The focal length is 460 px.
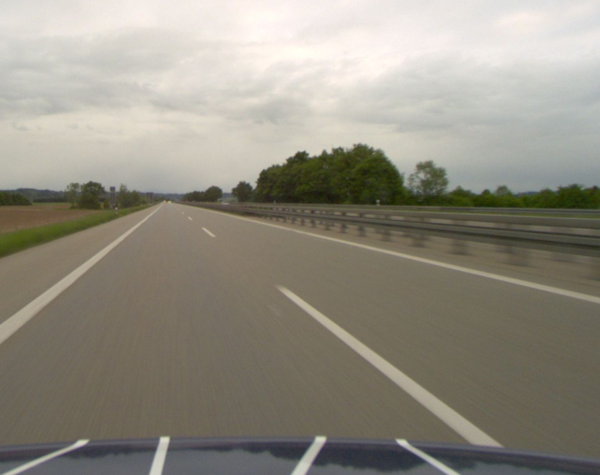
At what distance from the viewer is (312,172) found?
8320 cm

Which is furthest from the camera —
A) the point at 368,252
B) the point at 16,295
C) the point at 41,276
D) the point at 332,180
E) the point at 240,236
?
the point at 332,180

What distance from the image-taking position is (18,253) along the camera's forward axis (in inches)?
530

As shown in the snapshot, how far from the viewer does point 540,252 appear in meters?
10.6

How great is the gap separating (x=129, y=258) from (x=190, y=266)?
2.48 m

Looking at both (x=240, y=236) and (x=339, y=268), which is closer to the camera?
(x=339, y=268)

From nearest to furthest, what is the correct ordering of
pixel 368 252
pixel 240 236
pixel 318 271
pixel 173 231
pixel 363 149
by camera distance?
pixel 318 271
pixel 368 252
pixel 240 236
pixel 173 231
pixel 363 149

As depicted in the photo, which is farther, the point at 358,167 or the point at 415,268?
the point at 358,167

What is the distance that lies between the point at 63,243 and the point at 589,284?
53.2 ft

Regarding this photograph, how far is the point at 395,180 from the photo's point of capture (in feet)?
219

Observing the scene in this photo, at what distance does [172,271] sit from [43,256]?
5455mm

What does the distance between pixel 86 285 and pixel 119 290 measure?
0.98 meters

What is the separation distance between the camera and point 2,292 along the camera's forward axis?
7594mm

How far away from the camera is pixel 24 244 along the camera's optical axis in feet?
48.3

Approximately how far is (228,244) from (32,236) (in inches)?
306

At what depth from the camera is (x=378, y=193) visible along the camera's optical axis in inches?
2617

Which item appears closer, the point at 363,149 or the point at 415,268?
the point at 415,268

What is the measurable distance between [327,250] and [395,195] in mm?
53947

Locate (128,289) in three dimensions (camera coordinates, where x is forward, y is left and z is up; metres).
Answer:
(8.28, 3.22, -1.01)

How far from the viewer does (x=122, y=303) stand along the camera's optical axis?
7.21 meters

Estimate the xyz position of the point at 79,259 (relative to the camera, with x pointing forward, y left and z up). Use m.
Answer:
(12.31, 6.33, -0.71)

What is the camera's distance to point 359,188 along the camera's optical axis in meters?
70.2

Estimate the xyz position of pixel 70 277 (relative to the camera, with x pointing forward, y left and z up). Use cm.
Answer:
(936, 501, -94)
